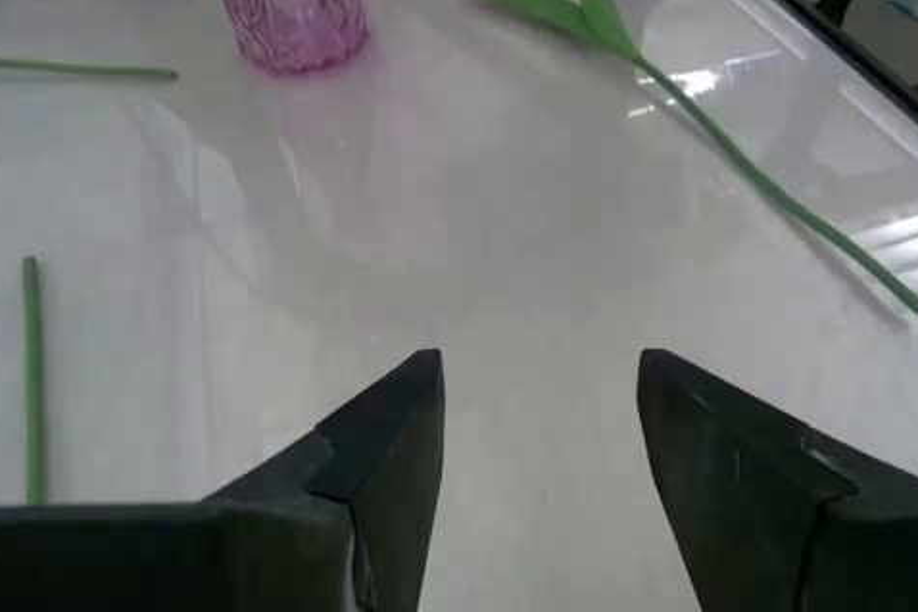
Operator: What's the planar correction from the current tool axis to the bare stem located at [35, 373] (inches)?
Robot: Go 6.4 inches left and 1.9 inches down.
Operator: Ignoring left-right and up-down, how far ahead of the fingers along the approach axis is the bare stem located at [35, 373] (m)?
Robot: Approx. 0.088 metres.
